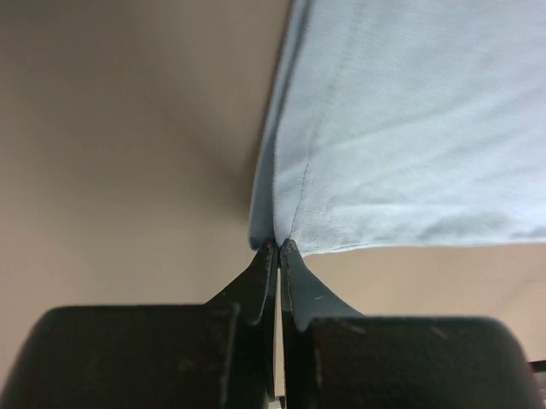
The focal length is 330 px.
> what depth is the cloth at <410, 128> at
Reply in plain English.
The distance between the lens and the cloth at <410, 128> is 5.6 in.
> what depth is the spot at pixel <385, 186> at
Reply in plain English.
The distance between the lens and the spot at pixel <385, 186> is 6.4 in.
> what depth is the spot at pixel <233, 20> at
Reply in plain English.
The distance between the lens and the spot at pixel <233, 20> is 4.0 in.
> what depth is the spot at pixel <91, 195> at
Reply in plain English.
The distance between the lens and the spot at pixel <91, 195> is 5.4 in.
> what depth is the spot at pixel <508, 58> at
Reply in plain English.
The distance between the lens and the spot at pixel <508, 58> is 5.0 in.
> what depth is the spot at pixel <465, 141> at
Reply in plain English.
The distance between the lens and the spot at pixel <465, 141> is 6.0 in.
